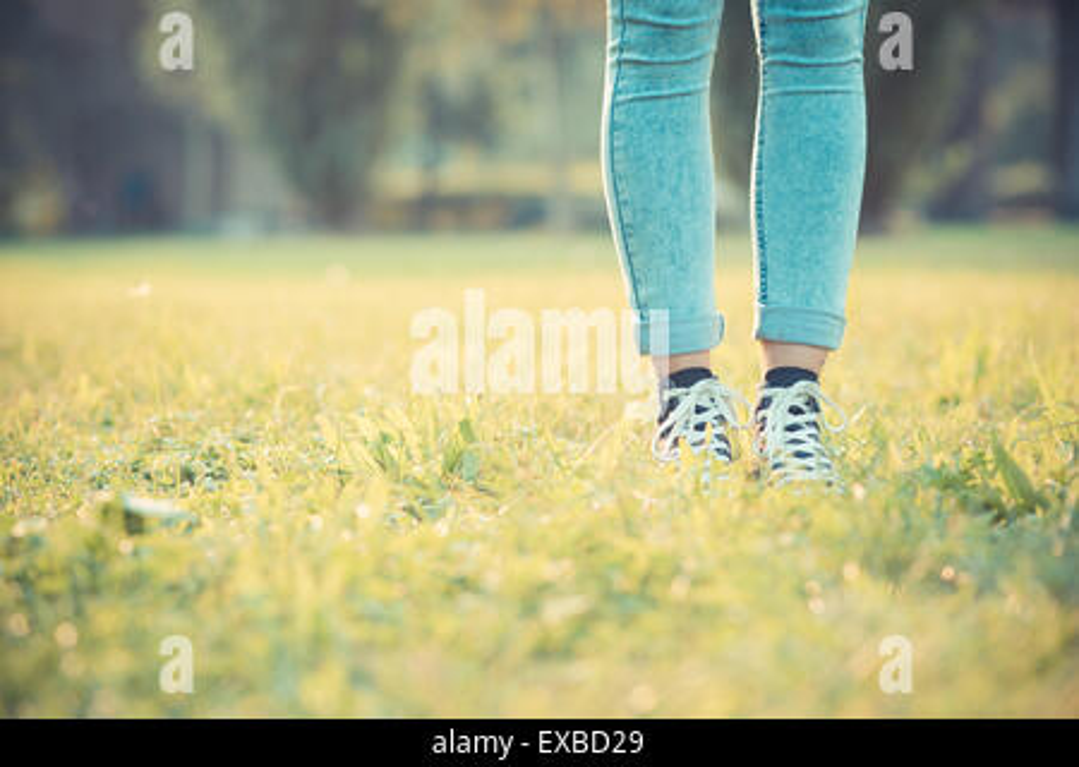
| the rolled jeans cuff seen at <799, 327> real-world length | 11 centimeters |
